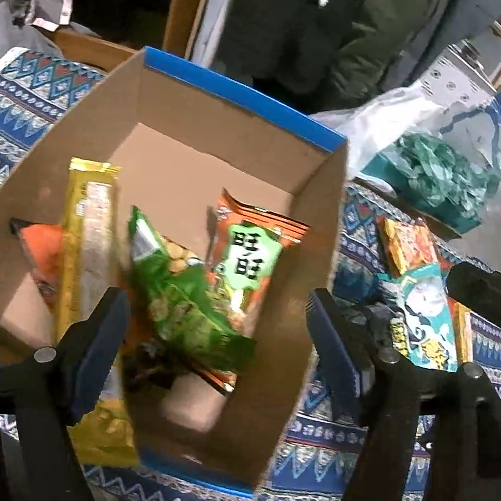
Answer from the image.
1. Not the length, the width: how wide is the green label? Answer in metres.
0.041 m.
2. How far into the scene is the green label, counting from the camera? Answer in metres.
0.250 m.
